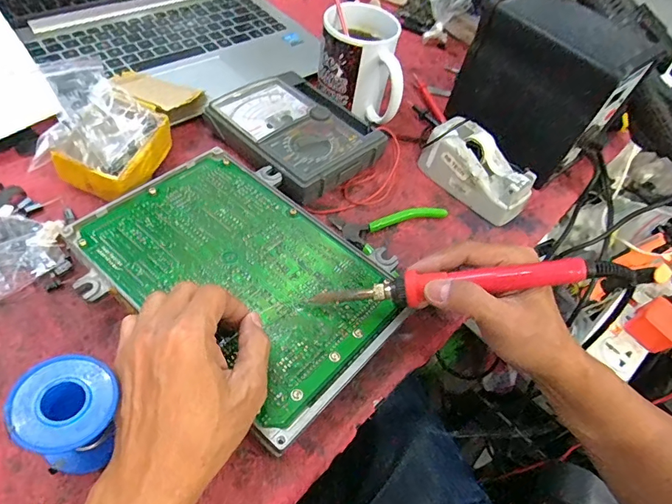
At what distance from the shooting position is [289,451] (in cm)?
28.9

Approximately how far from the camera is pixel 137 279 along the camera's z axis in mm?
325

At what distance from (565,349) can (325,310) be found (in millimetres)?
170

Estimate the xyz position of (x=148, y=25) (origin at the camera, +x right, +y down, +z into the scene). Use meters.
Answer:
(-0.234, -0.280, 0.564)

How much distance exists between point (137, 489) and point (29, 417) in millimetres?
70

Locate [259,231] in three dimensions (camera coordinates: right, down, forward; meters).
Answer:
(-0.065, -0.016, 0.369)

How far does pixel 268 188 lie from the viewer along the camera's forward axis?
402 millimetres

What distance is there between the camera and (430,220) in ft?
1.465

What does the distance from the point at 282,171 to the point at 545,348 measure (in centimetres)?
26.7

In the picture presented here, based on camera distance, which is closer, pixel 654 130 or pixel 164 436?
pixel 164 436

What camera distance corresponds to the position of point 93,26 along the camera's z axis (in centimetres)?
54.8

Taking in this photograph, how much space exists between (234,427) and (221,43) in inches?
19.64

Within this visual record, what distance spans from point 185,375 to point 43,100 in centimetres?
35.0

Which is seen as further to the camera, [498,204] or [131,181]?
[498,204]

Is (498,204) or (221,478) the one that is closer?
(221,478)

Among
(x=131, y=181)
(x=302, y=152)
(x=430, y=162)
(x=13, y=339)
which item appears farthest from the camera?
(x=430, y=162)

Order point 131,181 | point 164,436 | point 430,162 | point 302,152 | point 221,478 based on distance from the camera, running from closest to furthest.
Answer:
point 164,436 < point 221,478 < point 131,181 < point 302,152 < point 430,162

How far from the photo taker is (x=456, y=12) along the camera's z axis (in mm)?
635

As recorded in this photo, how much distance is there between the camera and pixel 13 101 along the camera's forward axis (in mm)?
413

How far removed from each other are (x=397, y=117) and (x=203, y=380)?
420 millimetres

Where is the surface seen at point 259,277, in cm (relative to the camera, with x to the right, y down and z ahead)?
(-6.1, 2.1, 33.9)

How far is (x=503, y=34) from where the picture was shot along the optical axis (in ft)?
1.511

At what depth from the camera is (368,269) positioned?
1.171 feet
